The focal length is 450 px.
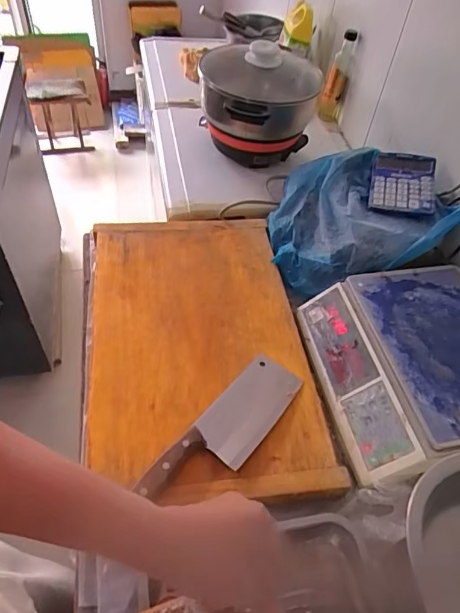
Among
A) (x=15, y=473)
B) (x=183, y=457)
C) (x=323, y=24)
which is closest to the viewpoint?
(x=15, y=473)

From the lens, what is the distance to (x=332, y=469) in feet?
2.08

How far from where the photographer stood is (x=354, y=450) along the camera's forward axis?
670 mm

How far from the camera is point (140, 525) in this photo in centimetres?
33.8

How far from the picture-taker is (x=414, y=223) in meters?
0.84

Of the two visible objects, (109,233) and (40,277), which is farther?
(40,277)

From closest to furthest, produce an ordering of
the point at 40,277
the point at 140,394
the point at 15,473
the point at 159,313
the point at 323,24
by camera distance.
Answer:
the point at 15,473, the point at 140,394, the point at 159,313, the point at 323,24, the point at 40,277

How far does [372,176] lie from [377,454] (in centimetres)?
54.9

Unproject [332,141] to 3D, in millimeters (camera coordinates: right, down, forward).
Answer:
(305, -491, 1326)

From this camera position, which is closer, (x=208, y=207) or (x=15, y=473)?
(x=15, y=473)

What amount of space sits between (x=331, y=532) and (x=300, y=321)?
14.46 inches

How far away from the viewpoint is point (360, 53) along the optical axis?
1.23 m

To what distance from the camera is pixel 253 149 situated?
106.4 cm

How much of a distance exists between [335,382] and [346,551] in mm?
251

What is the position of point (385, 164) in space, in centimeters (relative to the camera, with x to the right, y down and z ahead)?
(31.6, -29.1, 91.0)

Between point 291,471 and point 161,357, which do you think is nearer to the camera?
point 291,471

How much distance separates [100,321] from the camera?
2.524 feet

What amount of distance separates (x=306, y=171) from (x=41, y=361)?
114.4cm

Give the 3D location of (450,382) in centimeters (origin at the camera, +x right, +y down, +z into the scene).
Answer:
(33.0, 11.3, 66.7)

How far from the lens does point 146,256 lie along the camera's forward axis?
899mm

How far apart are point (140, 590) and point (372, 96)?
1.28 meters

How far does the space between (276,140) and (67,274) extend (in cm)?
128.6

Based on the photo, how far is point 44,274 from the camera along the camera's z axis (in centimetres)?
180.3
